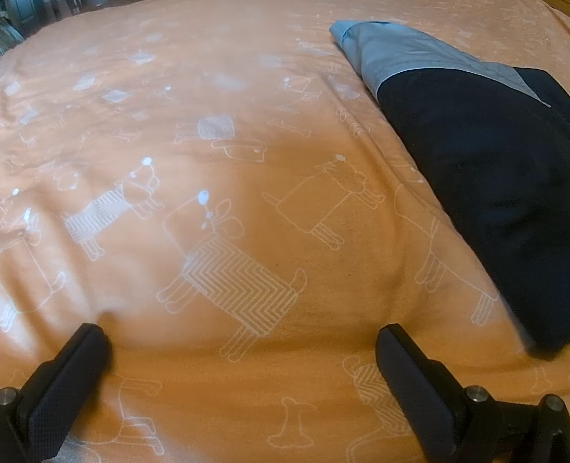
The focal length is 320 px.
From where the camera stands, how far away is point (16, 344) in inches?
3.35

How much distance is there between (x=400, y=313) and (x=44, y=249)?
0.495ft

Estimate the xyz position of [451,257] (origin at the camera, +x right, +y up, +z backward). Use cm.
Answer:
(7.1, -1.0, -12.3)

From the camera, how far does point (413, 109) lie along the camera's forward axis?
188mm

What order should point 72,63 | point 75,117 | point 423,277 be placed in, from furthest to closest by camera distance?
point 72,63, point 75,117, point 423,277

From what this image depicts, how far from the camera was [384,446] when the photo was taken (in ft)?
0.259

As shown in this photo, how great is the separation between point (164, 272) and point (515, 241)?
0.143 metres

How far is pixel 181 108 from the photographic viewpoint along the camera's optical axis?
8.04 inches

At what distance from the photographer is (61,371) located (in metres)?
0.068

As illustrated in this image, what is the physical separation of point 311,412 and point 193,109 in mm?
193

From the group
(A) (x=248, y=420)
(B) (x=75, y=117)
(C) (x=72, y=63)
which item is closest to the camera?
(A) (x=248, y=420)

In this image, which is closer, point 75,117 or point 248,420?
point 248,420

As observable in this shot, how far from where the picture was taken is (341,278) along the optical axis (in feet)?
0.379

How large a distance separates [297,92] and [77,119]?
172mm

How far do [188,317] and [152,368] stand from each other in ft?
0.071

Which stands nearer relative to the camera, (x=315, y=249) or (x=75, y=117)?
(x=315, y=249)

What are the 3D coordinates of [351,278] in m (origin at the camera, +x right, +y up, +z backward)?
(0.025, -0.017, -0.116)

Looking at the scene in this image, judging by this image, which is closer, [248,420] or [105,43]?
[248,420]

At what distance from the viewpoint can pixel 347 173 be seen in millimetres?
151

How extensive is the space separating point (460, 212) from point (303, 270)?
3.25 inches

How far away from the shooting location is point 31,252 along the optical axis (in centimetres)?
11.3

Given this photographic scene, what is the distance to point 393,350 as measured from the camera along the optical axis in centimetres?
9.1

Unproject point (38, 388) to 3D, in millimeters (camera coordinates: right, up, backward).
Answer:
(-63, -42, -59)
